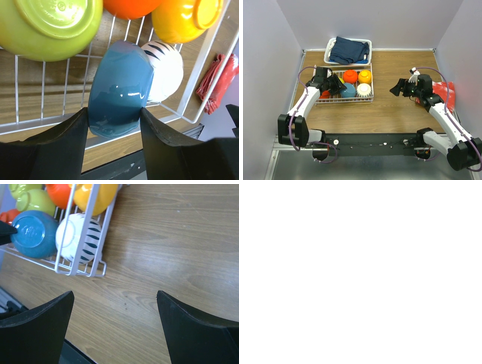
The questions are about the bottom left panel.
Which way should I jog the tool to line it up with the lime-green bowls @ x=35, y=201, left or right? Hmm, left.
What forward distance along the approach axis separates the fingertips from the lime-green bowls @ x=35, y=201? That'd be 303 mm.
